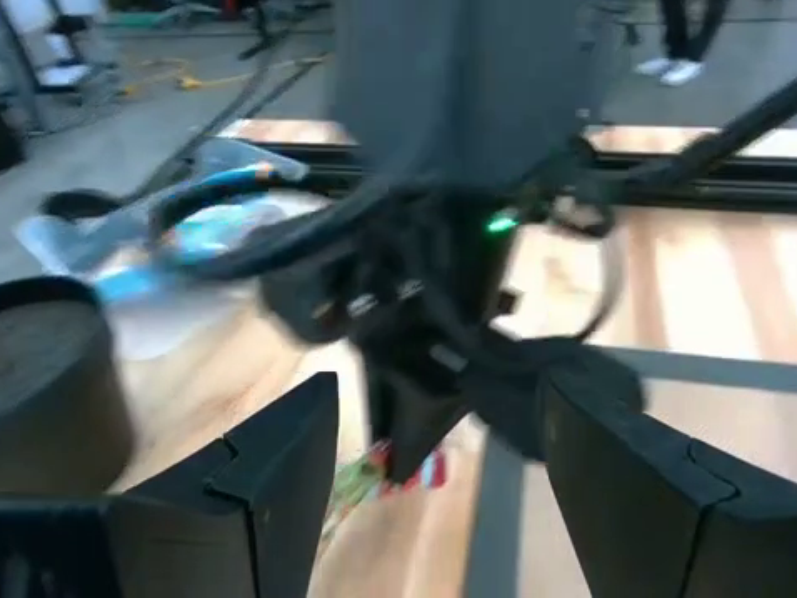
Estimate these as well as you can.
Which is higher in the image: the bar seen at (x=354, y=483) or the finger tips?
the finger tips

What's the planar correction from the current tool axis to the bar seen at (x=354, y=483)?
left: 29 mm, down: 117 mm

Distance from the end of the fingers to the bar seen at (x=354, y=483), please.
170 mm

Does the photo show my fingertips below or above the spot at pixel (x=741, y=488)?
above

